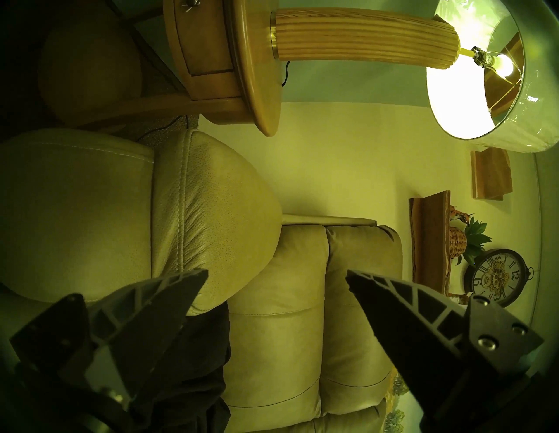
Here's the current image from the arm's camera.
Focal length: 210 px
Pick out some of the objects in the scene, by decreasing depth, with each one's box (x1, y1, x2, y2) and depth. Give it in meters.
- wooden wall shelf: [409, 191, 451, 296], 1.040 m
- green potted plant: [450, 217, 492, 266], 0.975 m
- black cloth: [129, 302, 230, 433], 0.204 m
- beige leather sofa: [0, 129, 402, 433], 0.143 m

